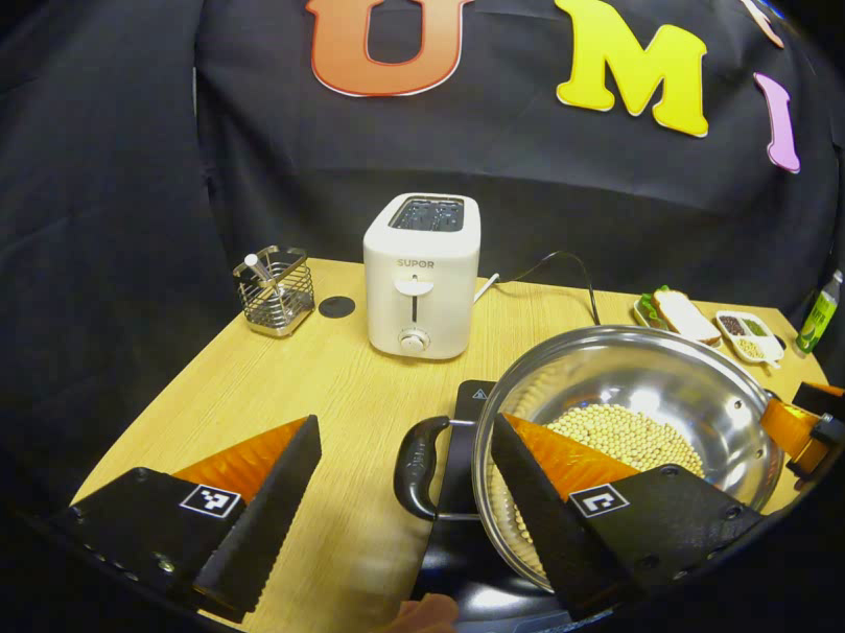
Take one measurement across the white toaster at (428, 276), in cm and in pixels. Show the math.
Actual size ≈ 11.0 cm
Edges: (365, 276), (476, 276)
Apparent size = 476 − 365 = 111 px
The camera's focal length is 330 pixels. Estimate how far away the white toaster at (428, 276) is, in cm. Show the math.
Depth = focal length × actual size ÷ apparent size = 330 × 11.0 ÷ 111 = 32.7 cm
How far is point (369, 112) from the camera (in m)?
0.501
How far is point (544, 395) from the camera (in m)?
0.221
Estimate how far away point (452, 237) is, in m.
0.327
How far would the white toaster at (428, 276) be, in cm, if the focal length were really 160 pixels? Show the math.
Depth = focal length × actual size ÷ apparent size = 160 × 11.0 ÷ 111 = 15.9 cm
